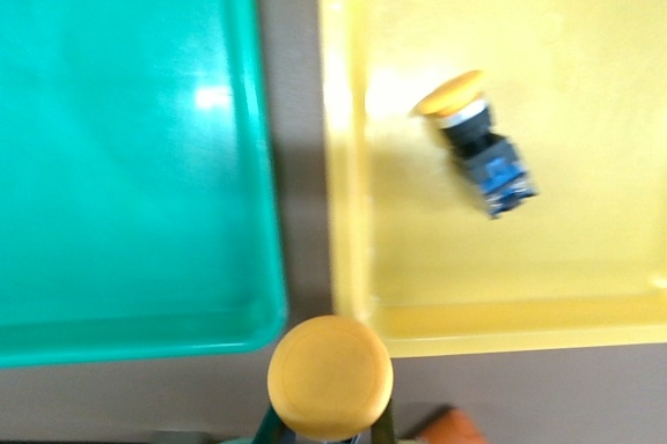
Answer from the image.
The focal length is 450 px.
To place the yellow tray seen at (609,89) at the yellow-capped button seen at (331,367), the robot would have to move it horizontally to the left in the image.
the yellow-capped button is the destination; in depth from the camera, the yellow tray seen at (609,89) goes closer
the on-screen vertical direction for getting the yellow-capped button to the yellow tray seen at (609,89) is up
